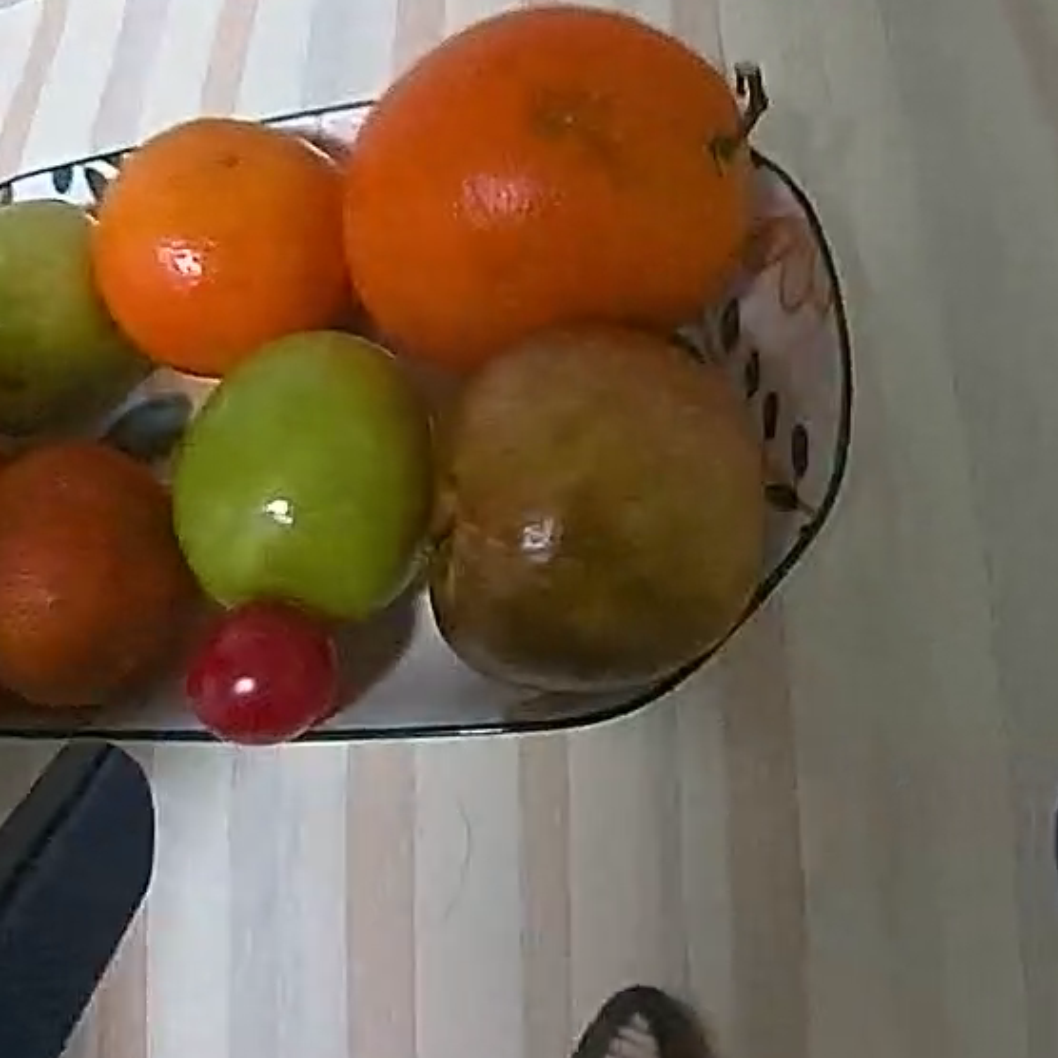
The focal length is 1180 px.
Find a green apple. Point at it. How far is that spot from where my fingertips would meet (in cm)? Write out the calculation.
Where the fingertips would meet: at (609, 752), depth ≈ 12.9 cm
Green apple: at (307, 451), depth ≈ 21.3 cm
Ahead = object depth − fingertip depth = 21.3 − 12.9 = 8.4 cm
Right of the fingertips ≈ -5.5 cm
Down from the fingertips ≈ -3.2 cm
Straight-line distance = √(ahead² + right² + down²) = √(8.4² + (-5.5)² + (-3.2)²) = 10.5 cm
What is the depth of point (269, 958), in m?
0.228
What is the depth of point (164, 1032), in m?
0.224
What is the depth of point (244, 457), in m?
0.214
